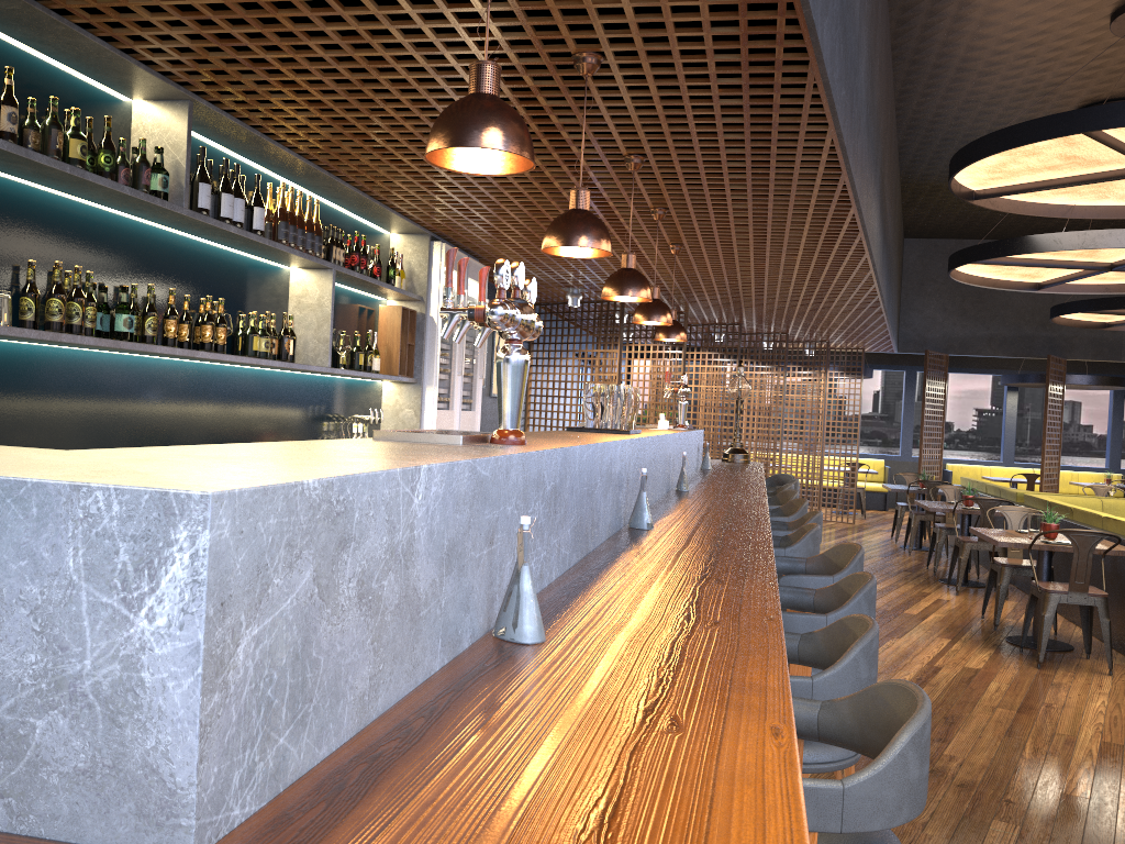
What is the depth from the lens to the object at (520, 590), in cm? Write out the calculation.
Opposite edges: (521, 515), (535, 644)
True span across the line of sight ≈ 21.4 cm
Span in the image = √((535 − 521)² + (644 − 515)²) = 130 px
Focal length ≈ 970 px
Distance = focal length × true span / span in the image = 970 × 21.4 / 130 = 159.7 cm
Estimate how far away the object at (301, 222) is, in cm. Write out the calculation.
Opposite edges: (301, 191), (301, 250)
True span across the line of sight ≈ 30.7 cm
Span in the image = 250 − 191 = 59 px
Distance = focal length × true span / span in the image = 970 × 30.7 / 59 = 504.7 cm
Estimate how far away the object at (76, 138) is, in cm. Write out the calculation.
Opposite edges: (76, 106), (74, 165)
True span across the line of sight ≈ 21.0 cm
Span in the image = √((76 − 74)² + (165 − 106)²) = 59 px
Distance = focal length × true span / span in the image = 970 × 21.0 / 59 = 345.3 cm
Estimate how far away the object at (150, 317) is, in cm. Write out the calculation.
Opposite edges: (152, 283), (148, 343)
True span across the line of sight ≈ 24.6 cm
Span in the image = √((152 − 148)² + (343 − 283)²) = 60 px
Distance = focal length × true span / span in the image = 970 × 24.6 / 60 = 397.7 cm
